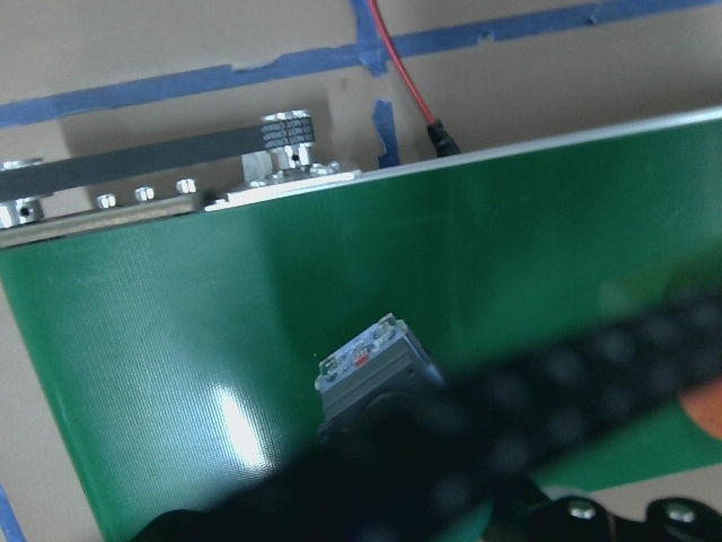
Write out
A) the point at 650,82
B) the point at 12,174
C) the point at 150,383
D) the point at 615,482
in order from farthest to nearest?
the point at 650,82 → the point at 615,482 → the point at 150,383 → the point at 12,174

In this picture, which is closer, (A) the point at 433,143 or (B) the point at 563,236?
(B) the point at 563,236

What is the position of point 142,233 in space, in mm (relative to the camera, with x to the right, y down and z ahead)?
(-77, -14, 182)

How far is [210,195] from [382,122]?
0.313ft

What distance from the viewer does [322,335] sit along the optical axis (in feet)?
0.647

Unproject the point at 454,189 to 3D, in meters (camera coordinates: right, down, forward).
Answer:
(0.032, -0.030, 0.186)

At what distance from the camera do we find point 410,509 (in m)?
0.124

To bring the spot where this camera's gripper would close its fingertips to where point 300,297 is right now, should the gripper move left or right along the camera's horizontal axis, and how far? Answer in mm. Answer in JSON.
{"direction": "left", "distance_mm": 36}

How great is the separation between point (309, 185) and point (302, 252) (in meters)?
0.024

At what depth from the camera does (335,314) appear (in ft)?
0.641

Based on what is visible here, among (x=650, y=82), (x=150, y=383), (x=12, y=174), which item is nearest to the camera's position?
(x=12, y=174)

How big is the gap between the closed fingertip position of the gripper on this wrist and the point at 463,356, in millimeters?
57

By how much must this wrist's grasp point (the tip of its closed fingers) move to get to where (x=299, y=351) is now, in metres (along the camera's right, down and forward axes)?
(-0.037, -0.028, 0.038)

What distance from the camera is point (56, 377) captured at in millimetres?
195

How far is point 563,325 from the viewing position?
204mm

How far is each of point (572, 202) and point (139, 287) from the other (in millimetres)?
159

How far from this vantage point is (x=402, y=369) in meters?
0.162

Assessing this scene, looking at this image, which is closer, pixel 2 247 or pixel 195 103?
pixel 2 247

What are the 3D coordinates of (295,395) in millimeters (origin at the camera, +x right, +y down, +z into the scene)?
(-27, 48, 203)

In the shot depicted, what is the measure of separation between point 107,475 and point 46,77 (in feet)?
0.568

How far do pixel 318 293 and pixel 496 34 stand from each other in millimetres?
148

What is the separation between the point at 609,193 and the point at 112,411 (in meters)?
0.203

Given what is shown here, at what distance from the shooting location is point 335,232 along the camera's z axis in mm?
187

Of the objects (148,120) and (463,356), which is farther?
(148,120)

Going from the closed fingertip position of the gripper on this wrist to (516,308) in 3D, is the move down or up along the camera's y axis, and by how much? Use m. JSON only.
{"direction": "up", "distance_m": 0.044}

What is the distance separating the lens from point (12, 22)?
0.224m

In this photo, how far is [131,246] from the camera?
0.183 meters
